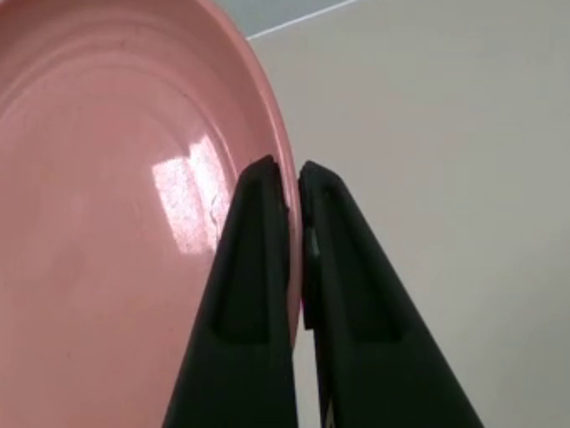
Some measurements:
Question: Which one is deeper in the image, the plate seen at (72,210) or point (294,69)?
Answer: Point (294,69) is deeper.

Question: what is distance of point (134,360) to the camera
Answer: It's about 0.145 metres away.

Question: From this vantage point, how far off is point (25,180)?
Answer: Roughly 0.170 metres.

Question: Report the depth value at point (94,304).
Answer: I'd estimate 0.154 metres.

